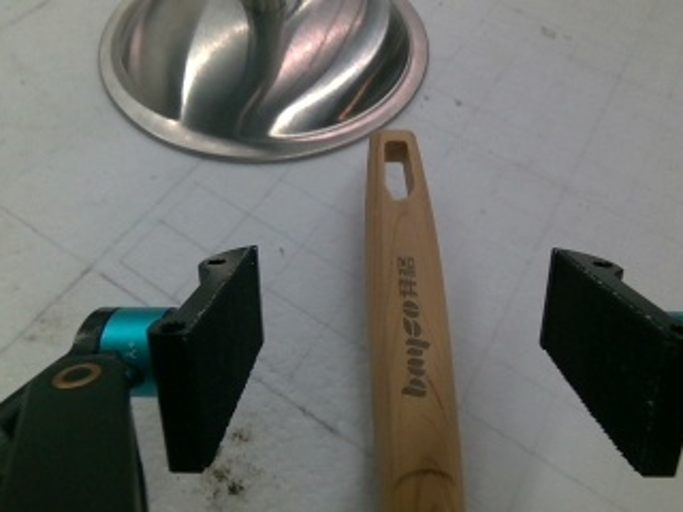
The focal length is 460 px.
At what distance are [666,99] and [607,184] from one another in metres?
0.07

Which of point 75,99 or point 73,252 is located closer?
point 73,252

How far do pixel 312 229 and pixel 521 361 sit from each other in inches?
3.33

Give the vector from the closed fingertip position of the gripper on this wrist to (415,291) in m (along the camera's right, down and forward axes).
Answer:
(0.008, 0.003, 0.021)

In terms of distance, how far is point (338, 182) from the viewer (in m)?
0.18

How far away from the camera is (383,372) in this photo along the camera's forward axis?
12.5 centimetres

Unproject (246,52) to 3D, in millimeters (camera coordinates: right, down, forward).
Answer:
(-41, -89, 203)

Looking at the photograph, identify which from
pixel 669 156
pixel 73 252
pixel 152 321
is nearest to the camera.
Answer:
pixel 152 321

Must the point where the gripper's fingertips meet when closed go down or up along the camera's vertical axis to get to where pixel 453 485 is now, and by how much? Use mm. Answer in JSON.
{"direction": "down", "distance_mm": 49}

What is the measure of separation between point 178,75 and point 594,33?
20.5 centimetres

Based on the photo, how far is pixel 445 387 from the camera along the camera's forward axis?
122mm

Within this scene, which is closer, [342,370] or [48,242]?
[342,370]

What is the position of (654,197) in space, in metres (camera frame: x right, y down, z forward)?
(0.126, -0.024, 0.180)

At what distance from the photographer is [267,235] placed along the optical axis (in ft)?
0.55

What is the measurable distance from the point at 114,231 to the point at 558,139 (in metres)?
0.18

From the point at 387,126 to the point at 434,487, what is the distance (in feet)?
0.46

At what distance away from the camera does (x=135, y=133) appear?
19.0 centimetres

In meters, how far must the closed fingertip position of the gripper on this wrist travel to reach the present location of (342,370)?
0.04

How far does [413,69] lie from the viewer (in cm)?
20.9

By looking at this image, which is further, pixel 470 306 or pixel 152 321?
pixel 470 306

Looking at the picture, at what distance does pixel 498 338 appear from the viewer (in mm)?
151

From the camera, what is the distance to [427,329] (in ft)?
0.42

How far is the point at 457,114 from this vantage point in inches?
7.87

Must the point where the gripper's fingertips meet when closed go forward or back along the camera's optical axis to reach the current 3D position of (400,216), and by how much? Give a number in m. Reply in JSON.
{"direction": "forward", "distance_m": 0.033}

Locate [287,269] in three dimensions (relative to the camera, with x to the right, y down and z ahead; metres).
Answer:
(-0.019, 0.005, 0.162)

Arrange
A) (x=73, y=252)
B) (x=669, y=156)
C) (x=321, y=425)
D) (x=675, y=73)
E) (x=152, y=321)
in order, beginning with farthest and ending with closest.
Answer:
(x=675, y=73) > (x=669, y=156) > (x=73, y=252) > (x=321, y=425) > (x=152, y=321)

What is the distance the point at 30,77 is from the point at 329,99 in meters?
0.13
